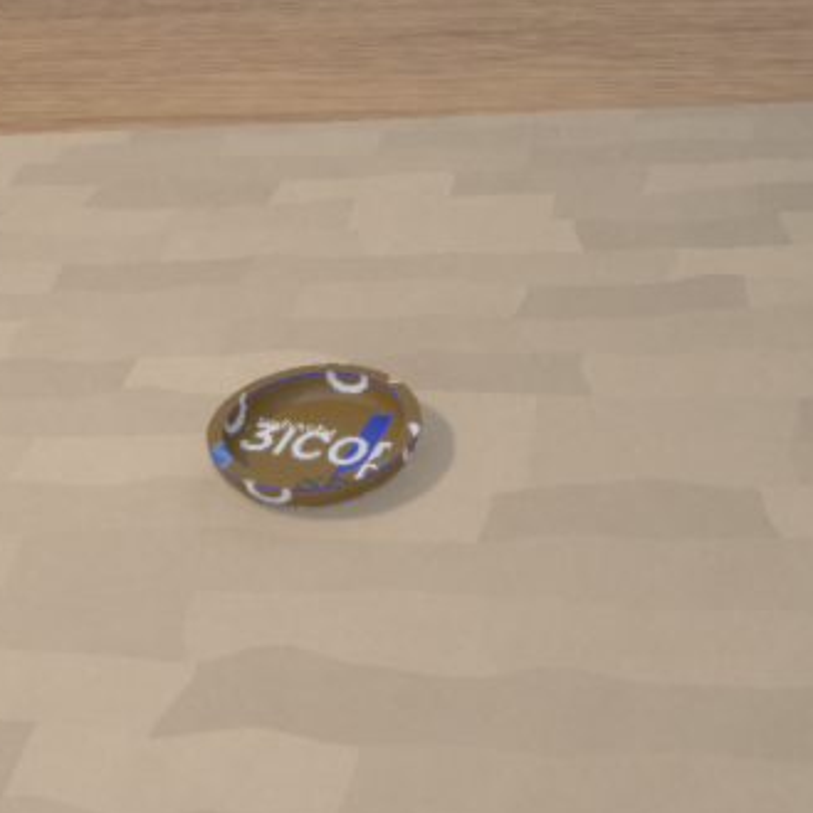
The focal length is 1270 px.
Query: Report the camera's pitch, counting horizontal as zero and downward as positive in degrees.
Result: ~34 degrees.
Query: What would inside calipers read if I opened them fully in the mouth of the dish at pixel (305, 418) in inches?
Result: ~2.1 in.
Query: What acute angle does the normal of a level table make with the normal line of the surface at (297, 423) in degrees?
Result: ~0 degrees.
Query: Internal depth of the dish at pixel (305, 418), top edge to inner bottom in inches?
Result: ~0.3 in.
